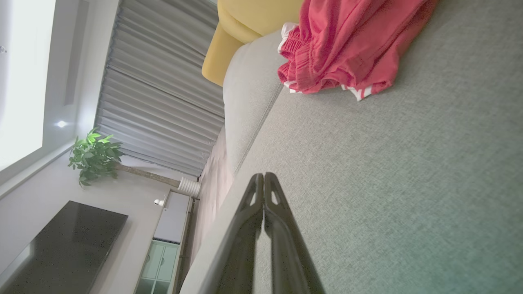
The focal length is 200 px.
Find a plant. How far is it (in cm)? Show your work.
Position in the image: (94, 155)
Endpoints: (87, 186), (101, 134)
Size in the image = √((101 - 87)² + (186 - 134)²) = 54 px
Real size ≈ 83.5 cm
Depth = focal length · real size / size in the image = 200 · 83.5 / 54 = 309.3 cm
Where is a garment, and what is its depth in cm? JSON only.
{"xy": [347, 44], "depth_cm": 16.5}
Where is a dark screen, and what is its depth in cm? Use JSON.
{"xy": [61, 241], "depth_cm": 200.7}
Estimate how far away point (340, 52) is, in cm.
16.8
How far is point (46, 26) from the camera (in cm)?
206.3
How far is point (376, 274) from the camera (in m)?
0.128
